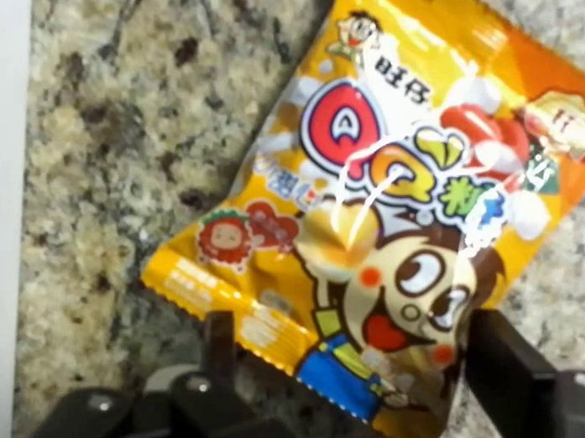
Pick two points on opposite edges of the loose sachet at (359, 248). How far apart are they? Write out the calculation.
True span ≈ 10.0 cm
Opposite edges: (279, 370), (508, 24)
Apparent span = √((508 - 279)² + (370 - 24)²) = 415 px
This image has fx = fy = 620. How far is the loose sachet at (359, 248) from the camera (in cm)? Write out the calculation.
Distance from the camera = focal length × true span / apparent span = 620 × 10.0 / 415 = 14.9 cm
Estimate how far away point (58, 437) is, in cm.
10.5
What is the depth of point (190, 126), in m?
0.175
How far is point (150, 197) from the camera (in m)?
0.177
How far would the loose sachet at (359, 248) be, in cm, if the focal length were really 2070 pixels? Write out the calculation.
Distance from the camera = focal length × true span / apparent span = 2070 × 10.0 / 415 = 49.9 cm
